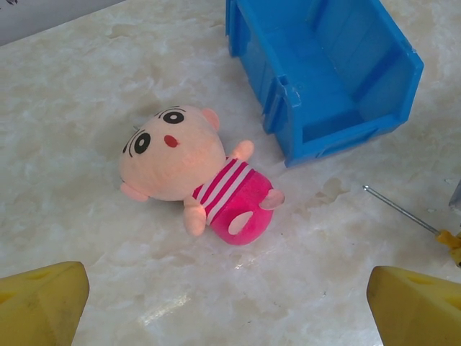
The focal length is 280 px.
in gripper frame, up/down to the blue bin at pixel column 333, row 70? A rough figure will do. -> 28 millimeters up.
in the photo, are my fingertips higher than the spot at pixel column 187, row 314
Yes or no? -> Yes.
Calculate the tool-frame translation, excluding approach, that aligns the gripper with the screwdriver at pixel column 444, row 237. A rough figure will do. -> 243 millimeters right, 128 millimeters down.
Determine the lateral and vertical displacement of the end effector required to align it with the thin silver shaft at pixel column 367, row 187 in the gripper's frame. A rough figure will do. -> 183 millimeters right, 105 millimeters down.
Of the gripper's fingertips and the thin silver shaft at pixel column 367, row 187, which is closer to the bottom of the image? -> The gripper's fingertips.
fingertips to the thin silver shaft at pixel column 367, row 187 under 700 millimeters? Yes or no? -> Yes.
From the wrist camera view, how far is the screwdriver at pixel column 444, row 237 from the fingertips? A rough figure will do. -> Around 331 millimeters.
